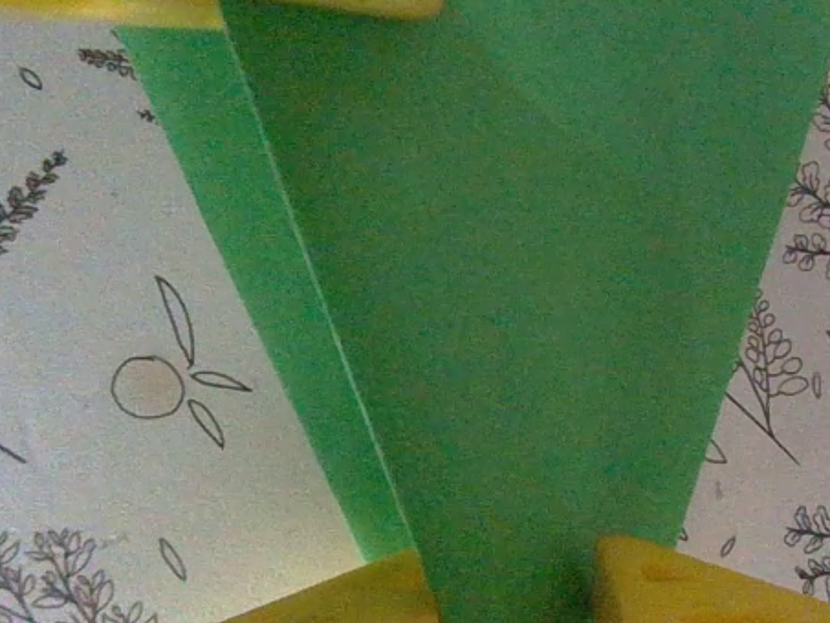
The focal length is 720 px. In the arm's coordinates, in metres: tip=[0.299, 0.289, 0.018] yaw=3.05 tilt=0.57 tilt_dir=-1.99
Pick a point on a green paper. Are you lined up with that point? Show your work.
Green paper: pixel (213, 131)
Where the gripper would land: (531, 572)
Gap right in the image ≈ -0.040 m
Gap up in the image ≈ 0.057 m
Image right, in the arm's axes = (cos(yaw), sin(yaw)) = (cos(3.05), sin(3.05)) = (-0.996, 0.091)
Image up, in the arm's axes = (-sin(yaw), cos(yaw)) = (-0.091, -0.996)
Move = gap right × image right + gap up × image up = -0.040 × (-0.996, 0.091) + 0.057 × (-0.091, -0.996) = (0.035, -0.060) m
Goal = tip + move = (0.299, 0.289) + (0.035, -0.060) = (0.334, 0.229) m
Length of the move = √(0.035² + (-0.060)²) = 0.069 m
Lined up (within 0.02 m)? 0.069 ≥ 0.02, so no
